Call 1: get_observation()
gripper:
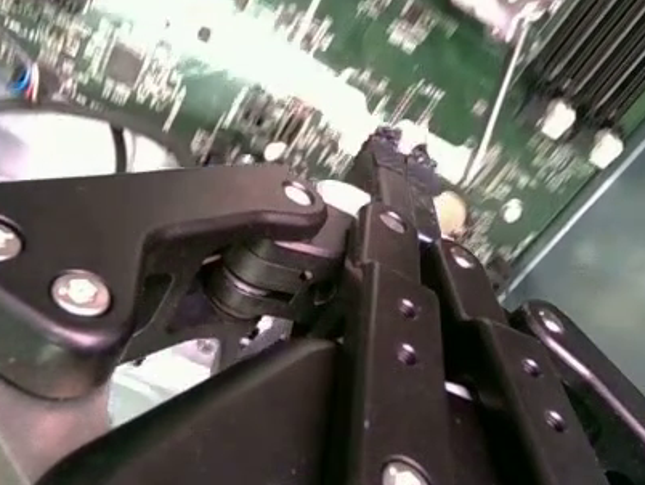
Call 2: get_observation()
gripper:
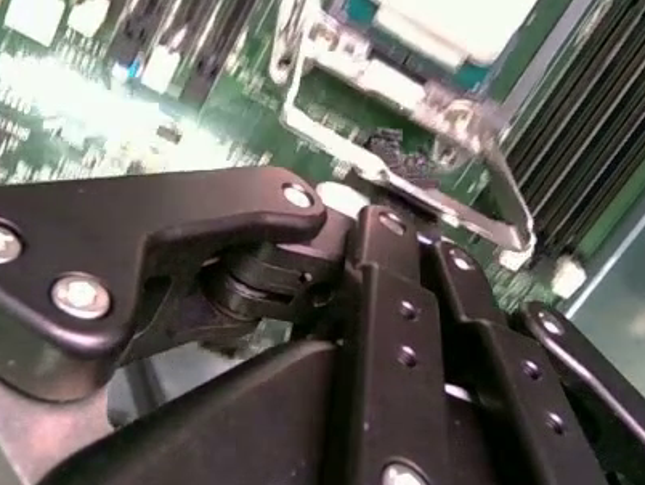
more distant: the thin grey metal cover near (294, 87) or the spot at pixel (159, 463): The thin grey metal cover near (294, 87).
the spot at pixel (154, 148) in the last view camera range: 19.0 centimeters.
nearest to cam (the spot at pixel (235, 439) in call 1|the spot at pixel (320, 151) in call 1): The spot at pixel (235, 439) in call 1.
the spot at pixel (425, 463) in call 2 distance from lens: 6.7 centimeters.
